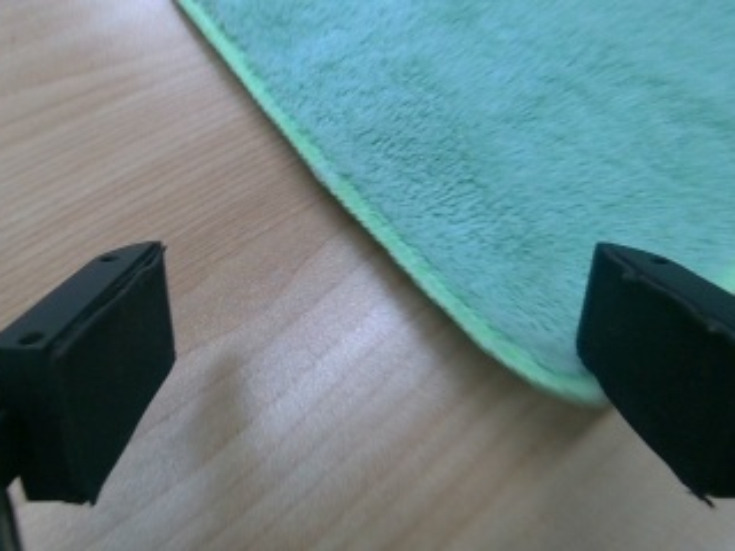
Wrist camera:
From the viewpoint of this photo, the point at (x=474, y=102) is 15.7 centimeters away.
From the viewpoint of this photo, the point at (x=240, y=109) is 15.5 centimeters away.
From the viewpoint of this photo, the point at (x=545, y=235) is 13.7 centimeters away.
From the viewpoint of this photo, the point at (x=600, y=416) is 11.6 centimeters away.
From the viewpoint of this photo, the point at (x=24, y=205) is 13.8 centimeters away.
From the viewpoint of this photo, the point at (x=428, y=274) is 13.0 centimeters away.
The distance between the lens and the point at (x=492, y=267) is 13.2 centimeters.
